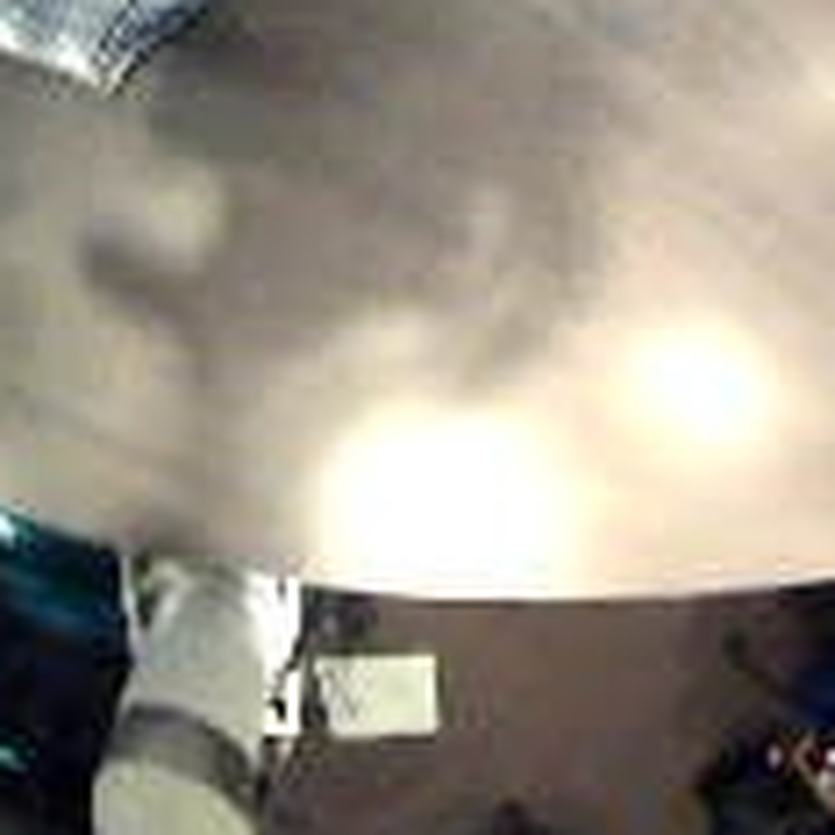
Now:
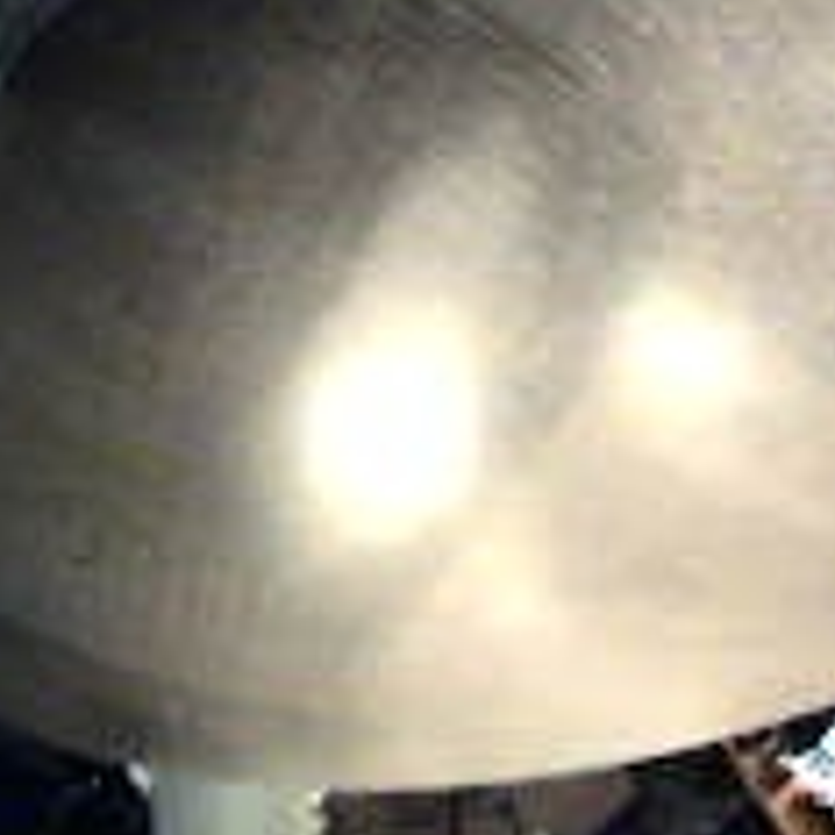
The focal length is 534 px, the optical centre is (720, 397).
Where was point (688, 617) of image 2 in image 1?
[488, 421]
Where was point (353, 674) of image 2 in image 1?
[252, 440]
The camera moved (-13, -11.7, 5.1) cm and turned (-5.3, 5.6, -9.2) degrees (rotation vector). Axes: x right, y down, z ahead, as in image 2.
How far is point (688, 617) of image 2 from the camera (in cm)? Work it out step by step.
In image 1: (488, 421)
Lens distortion: too large to triangulate
Estimated depth ≈ 19.8 cm
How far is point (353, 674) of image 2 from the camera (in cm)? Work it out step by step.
In image 1: (252, 440)
Lens distortion: too large to triangulate
Estimated depth ≈ 12.9 cm
